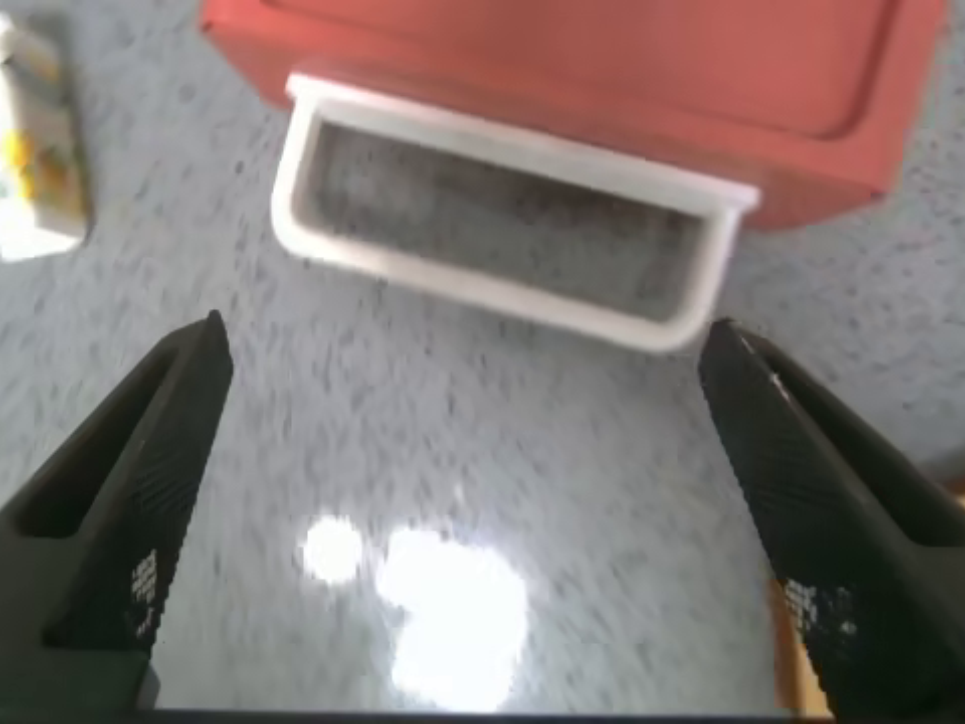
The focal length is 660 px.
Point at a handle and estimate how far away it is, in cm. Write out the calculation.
Location: (708, 198)
Endpoints: (279, 162), (722, 274)
Apparent span = √((722 - 279)² + (274 - 162)²) = 457 px
Actual span ≈ 14.9 cm
Distance = focal length × actual span / apparent span = 660 × 14.9 / 457 = 21.5 cm
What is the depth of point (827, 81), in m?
0.175
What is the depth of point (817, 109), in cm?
17.4
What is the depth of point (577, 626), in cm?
26.0
